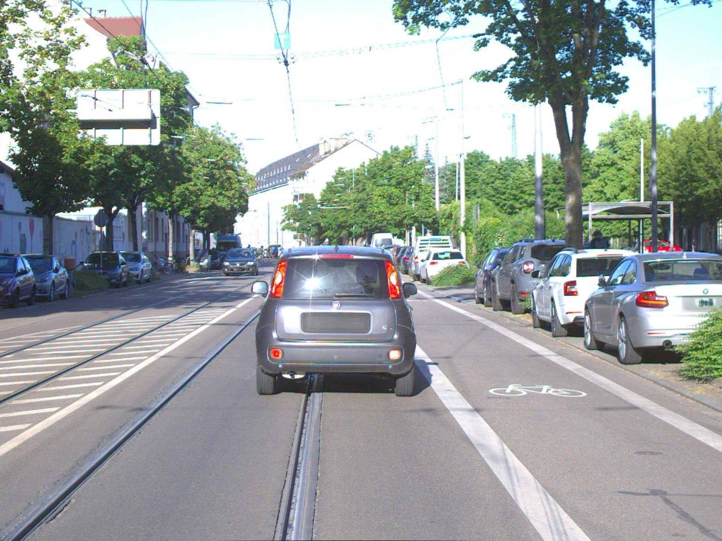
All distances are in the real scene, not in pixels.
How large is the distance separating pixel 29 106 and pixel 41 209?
26.1 metres

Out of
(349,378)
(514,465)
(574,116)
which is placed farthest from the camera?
(574,116)

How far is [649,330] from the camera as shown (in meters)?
19.3

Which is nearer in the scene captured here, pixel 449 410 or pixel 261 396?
pixel 449 410

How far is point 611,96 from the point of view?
32.2 m

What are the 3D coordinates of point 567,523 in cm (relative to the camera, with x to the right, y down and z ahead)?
(116, 141, 869)

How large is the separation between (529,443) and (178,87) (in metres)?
56.4

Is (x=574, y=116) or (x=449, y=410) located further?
(x=574, y=116)

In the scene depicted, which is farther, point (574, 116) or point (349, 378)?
point (574, 116)

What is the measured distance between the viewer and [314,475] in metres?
10.2

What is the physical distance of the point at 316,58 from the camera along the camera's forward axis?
3325 cm

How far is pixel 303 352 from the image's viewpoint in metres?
14.7

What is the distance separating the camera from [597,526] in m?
8.69

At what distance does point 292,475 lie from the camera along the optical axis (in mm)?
10103

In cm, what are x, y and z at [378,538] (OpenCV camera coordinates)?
(9, 139, 805)

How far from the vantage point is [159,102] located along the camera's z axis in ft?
185

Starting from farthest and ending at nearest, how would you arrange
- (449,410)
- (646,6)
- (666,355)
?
(646,6) > (666,355) > (449,410)

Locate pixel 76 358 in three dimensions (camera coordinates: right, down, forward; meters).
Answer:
(-3.88, 1.19, 20.97)

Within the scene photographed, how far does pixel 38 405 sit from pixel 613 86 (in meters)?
17.9

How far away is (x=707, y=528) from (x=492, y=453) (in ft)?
9.66

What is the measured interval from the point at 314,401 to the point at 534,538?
23.1 ft

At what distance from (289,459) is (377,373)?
3.82m

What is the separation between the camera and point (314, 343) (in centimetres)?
1475
